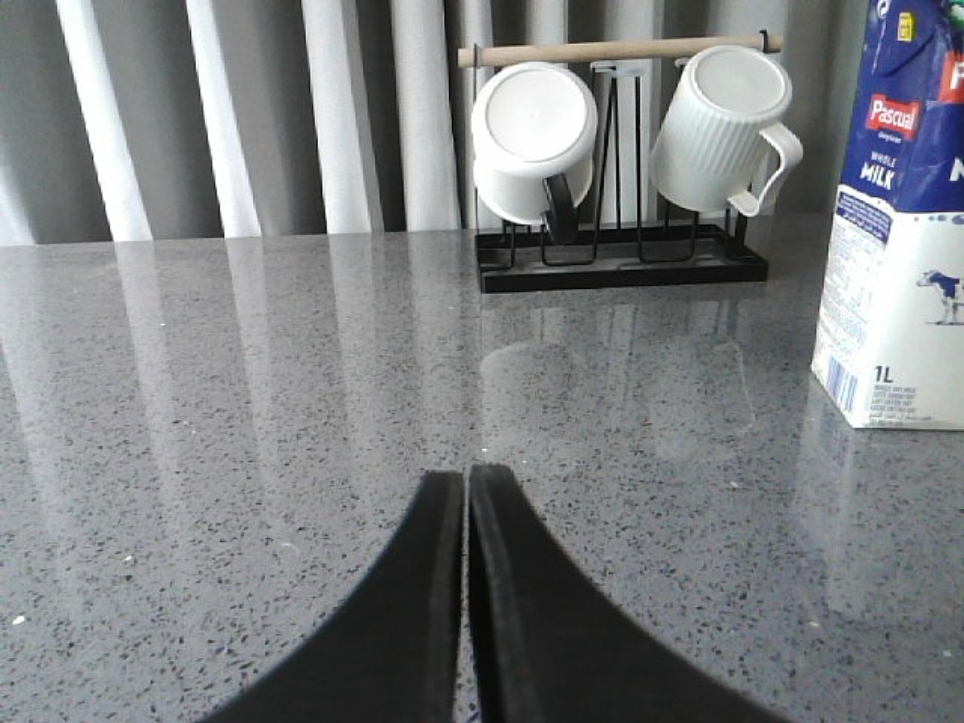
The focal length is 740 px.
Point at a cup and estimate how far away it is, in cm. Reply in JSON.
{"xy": [731, 101], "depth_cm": 50.8}
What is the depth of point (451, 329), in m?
0.511
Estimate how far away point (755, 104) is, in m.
0.506
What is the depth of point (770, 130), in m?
0.507
